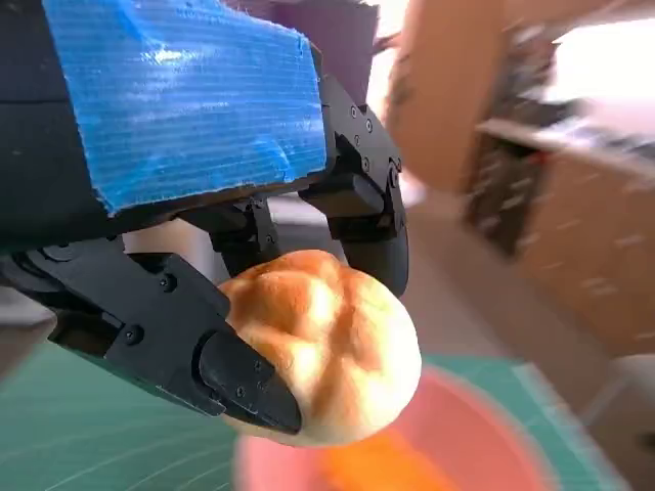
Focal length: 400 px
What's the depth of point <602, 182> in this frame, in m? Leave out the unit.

2.14

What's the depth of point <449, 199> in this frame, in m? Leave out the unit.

4.02

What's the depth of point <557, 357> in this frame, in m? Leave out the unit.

1.89

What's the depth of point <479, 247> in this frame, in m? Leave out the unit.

3.14

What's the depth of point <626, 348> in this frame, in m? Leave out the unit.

1.88

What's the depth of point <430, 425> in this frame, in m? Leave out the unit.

0.35

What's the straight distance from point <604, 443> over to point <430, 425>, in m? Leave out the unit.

1.58

